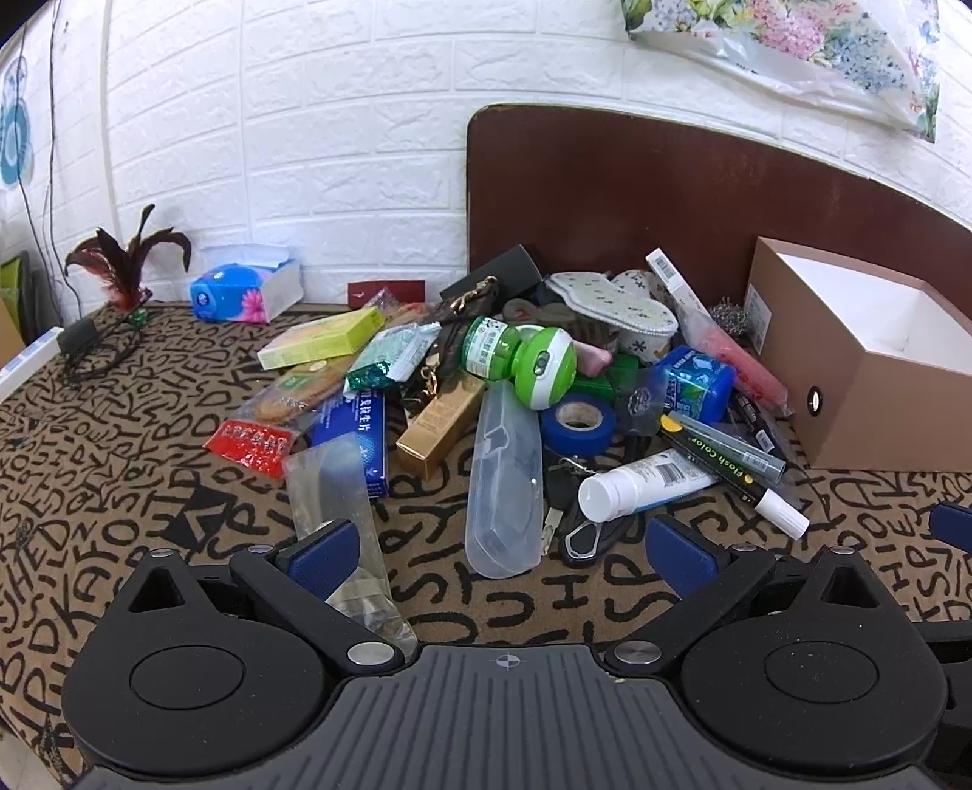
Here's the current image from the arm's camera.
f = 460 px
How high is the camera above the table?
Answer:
22.7 cm
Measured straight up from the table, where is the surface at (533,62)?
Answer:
30.1 cm
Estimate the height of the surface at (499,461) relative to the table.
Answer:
3.8 cm
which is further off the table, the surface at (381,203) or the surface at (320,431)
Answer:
the surface at (381,203)
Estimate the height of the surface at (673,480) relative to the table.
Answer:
2.4 cm
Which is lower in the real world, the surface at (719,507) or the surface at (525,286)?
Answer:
the surface at (719,507)
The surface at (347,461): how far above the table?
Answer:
2.7 cm
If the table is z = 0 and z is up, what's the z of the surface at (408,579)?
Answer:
0.0 cm
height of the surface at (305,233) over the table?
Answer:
8.7 cm
